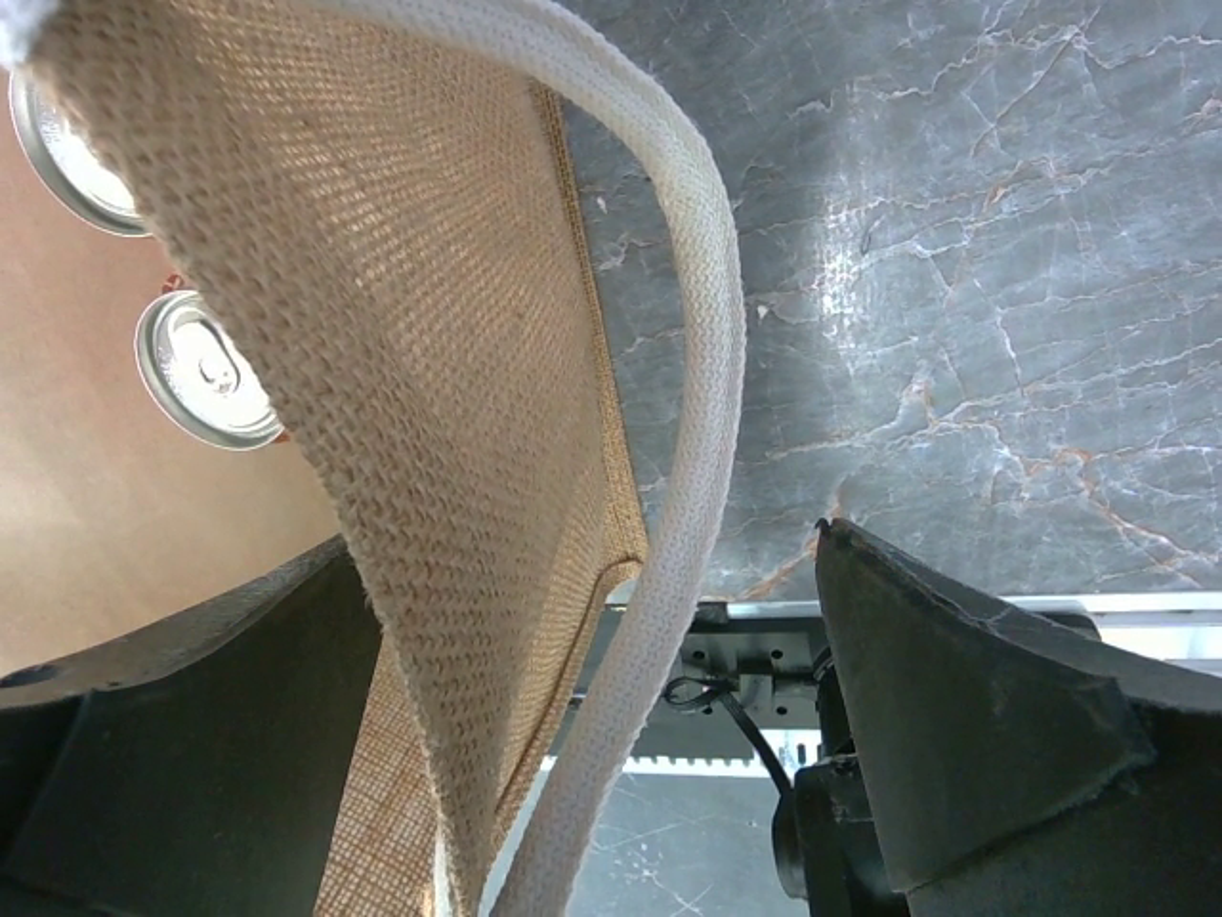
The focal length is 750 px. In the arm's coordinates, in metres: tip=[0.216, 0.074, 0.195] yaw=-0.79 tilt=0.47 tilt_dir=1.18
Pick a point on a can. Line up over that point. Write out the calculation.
Can: at (197, 377)
Where the gripper would land: (687, 308)
Gap right in the picture ≈ -0.144 m
Gap up in the picture ≈ 0.001 m
Picture right, in the arm's axes = (cos(yaw), sin(yaw)) = (cos(-0.79), sin(-0.79)) = (0.704, -0.710)
Picture up, in the arm's axes = (-sin(yaw), cos(yaw)) = (0.710, 0.704)
Move = gap right × picture right + gap up × picture up = -0.144 × (0.704, -0.710) + 0.001 × (0.710, 0.704) = (-0.101, 0.103) m
Goal = tip + move = (0.216, 0.074) + (-0.101, 0.103) = (0.115, 0.177) m
Length of the move = √((-0.101)² + 0.103²) = 0.144 m
Lined up before the move (within 0.02 m)? 0.144 ≥ 0.02, so no
